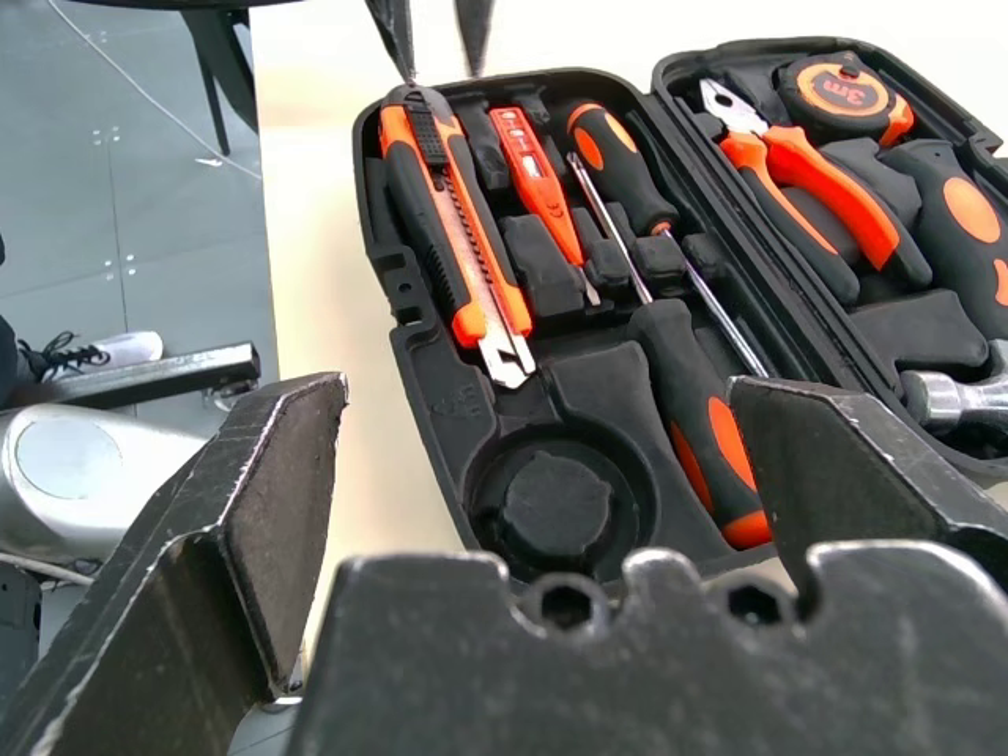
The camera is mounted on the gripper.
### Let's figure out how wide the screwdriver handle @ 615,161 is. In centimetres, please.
around 2.2cm

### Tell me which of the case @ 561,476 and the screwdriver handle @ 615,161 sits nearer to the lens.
the case

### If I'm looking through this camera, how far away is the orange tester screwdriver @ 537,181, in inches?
around 10.6in

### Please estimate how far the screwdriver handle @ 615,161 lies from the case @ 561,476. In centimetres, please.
around 15.3cm

